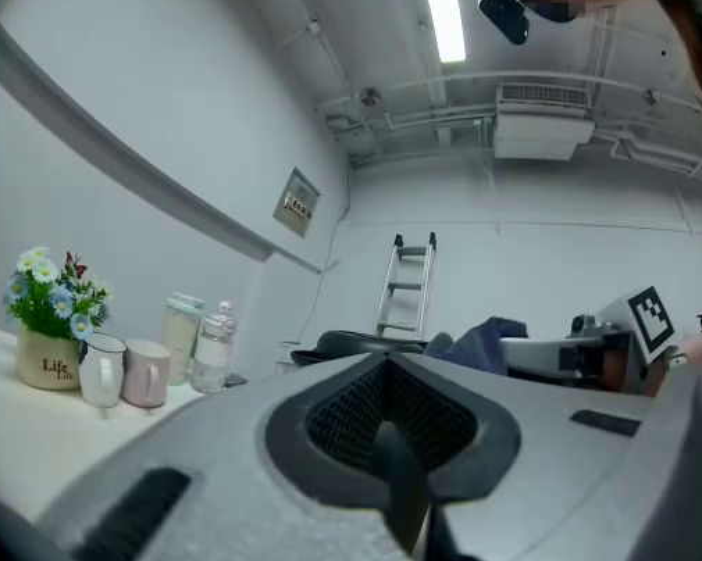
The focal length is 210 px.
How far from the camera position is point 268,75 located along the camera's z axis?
50.99 inches

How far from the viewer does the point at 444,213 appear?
2.05 m

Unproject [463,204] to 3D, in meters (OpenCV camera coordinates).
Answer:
(1.219, -0.814, 1.973)

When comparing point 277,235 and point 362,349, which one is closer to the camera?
point 362,349

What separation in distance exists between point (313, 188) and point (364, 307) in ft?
4.52

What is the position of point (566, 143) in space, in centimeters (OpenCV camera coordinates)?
(220.3, -136.9, 119.2)

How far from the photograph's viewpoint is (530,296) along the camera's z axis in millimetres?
1479

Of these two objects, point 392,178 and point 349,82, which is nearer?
point 349,82

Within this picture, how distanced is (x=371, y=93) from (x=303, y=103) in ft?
2.44

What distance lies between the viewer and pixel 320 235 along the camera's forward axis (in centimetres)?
232.5

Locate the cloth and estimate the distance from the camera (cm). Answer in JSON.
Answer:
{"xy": [490, 345], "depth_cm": 15.2}

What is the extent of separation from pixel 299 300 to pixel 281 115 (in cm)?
180.6

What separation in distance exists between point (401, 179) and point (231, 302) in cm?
229.2

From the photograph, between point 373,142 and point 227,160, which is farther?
point 373,142

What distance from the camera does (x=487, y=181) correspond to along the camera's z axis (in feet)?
6.28

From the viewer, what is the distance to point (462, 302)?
1.75 m

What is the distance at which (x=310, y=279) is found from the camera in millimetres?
2307

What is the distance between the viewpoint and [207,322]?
1.409 ft
